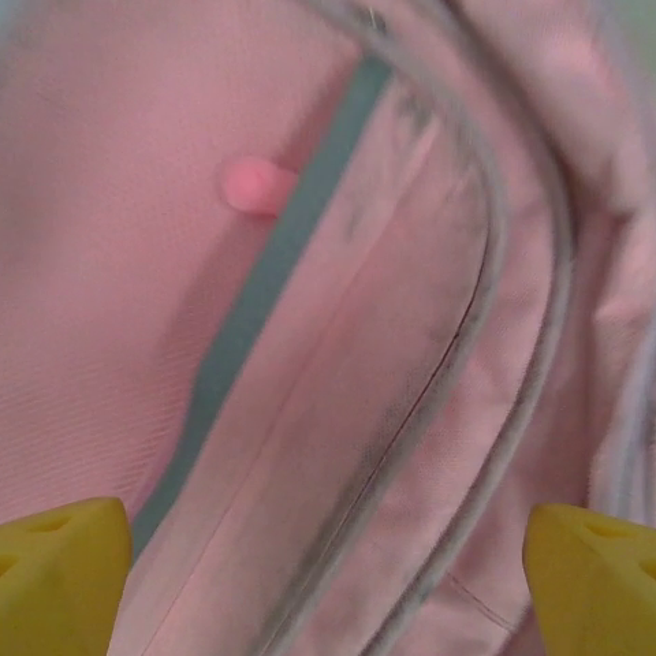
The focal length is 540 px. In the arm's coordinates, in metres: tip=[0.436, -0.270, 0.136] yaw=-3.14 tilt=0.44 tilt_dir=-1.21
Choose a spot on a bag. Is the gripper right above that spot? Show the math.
Bag: at (323, 280)
Where the gripper would land: (356, 453)
Offset right in the picture ≈ -0.010 m
Offset up in the picture ≈ 0.046 m
Picture right, in the arm's axes = (cos(yaw), sin(yaw)) = (cos(-3.14), sin(-3.14)) = (-1.000, -0.002)
Picture up, in the arm's axes = (-sin(yaw), cos(yaw)) = (0.002, -1.000)
Move = offset right × picture right + offset up × picture up = -0.010 × (-1.000, -0.002) + 0.046 × (0.002, -1.000) = (0.010, -0.046) m
Target = tip + move = (0.436, -0.270) + (0.010, -0.046) = (0.446, -0.316) m
Length of the move = √(0.010² + (-0.046)²) = 0.047 m
Lined up (within 0.02 m)? 0.047 ≥ 0.02, so no
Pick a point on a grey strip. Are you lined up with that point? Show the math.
Grey strip: at (204, 399)
Where the gripper would land: (356, 453)
Offset right in the picture ≈ -0.043 m
Offset up in the picture ≈ 0.013 m
Picture right, in the arm's axes = (cos(yaw), sin(yaw)) = (cos(-3.14), sin(-3.14)) = (-1.000, -0.002)
Picture up, in the arm's axes = (-sin(yaw), cos(yaw)) = (0.002, -1.000)
Move = offset right × picture right + offset up × picture up = -0.043 × (-1.000, -0.002) + 0.013 × (0.002, -1.000) = (0.043, -0.013) m
Target = tip + move = (0.436, -0.270) + (0.043, -0.013) = (0.479, -0.283) m
Length of the move = √(0.043² + (-0.013)²) = 0.045 m
Lined up (within 0.02 m)? 0.045 ≥ 0.02, so no
